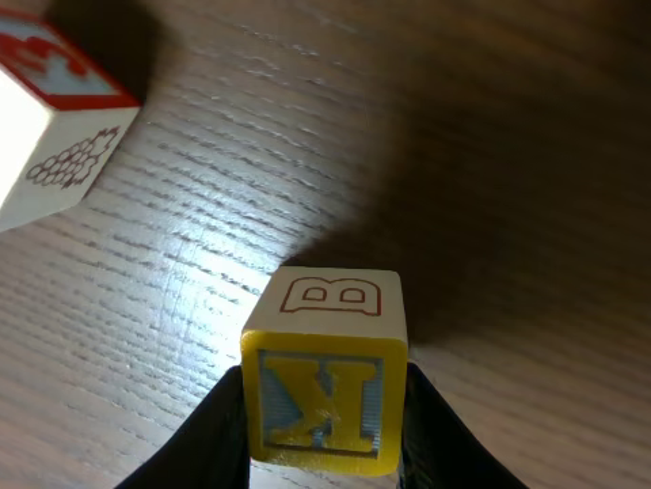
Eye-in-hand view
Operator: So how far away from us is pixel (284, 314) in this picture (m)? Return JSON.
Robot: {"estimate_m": 0.084}
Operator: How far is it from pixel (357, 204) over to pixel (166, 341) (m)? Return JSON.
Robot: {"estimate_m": 0.064}
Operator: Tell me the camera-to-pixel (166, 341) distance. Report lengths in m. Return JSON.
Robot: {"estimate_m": 0.118}
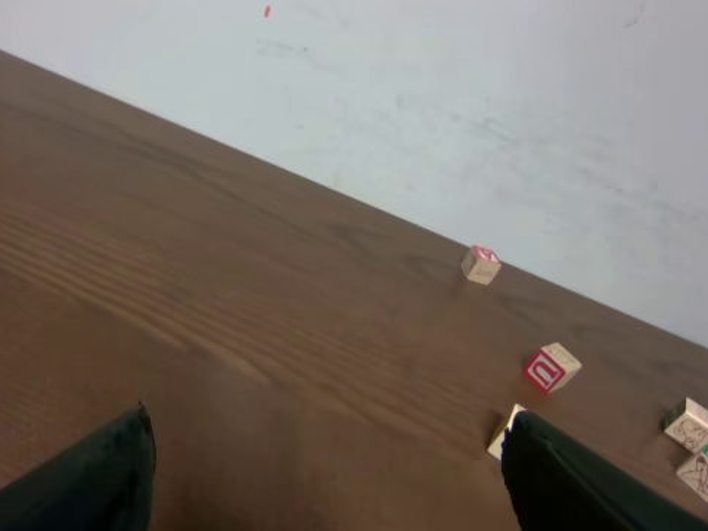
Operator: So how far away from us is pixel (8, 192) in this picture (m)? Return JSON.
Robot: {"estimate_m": 0.368}
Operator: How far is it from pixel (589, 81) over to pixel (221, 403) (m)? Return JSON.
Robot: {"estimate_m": 0.493}
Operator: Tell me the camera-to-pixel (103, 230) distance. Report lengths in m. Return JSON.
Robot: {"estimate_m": 0.376}
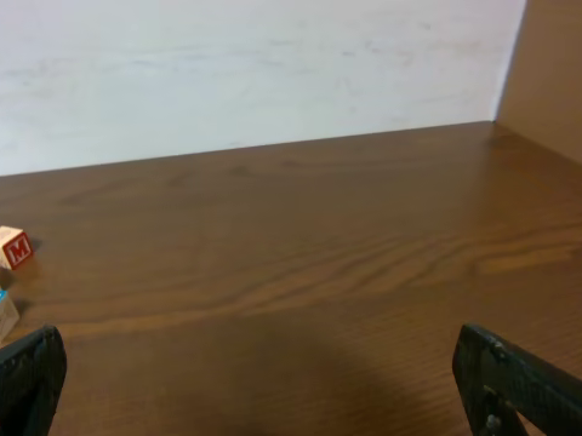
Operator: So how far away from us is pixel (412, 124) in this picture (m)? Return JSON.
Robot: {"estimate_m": 0.685}
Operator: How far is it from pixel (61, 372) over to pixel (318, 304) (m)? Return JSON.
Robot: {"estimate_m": 0.266}
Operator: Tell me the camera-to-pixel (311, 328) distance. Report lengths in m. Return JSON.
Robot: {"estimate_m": 0.318}
